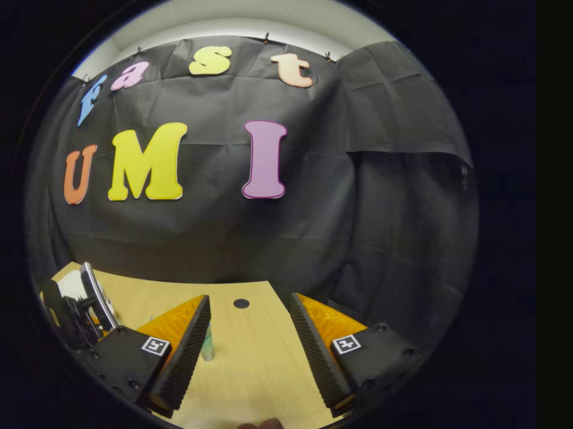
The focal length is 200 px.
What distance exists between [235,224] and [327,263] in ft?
1.575

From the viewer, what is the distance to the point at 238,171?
67.5 cm

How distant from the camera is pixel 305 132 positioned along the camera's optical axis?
2.482 ft

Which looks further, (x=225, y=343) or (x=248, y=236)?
(x=248, y=236)

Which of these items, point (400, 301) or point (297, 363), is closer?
point (297, 363)

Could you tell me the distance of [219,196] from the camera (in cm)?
66.6

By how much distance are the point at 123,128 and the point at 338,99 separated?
994 mm

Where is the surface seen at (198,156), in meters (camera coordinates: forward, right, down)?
(0.624, -0.302, -0.246)

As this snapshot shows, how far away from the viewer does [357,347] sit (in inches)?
2.47

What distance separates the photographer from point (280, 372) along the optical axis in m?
0.320

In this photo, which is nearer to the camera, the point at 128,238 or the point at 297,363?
the point at 297,363

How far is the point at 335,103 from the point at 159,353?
1.075m

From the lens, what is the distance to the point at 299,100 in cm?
72.4

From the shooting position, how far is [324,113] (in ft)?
2.603

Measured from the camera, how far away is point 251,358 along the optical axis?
35.7 centimetres

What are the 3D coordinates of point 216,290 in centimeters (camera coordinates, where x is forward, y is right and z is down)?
(66.3, -26.0, 33.0)

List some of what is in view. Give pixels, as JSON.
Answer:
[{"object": "suitcase", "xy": [77, 285]}, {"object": "bottle", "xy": [208, 345]}]

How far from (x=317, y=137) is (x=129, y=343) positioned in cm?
88.9
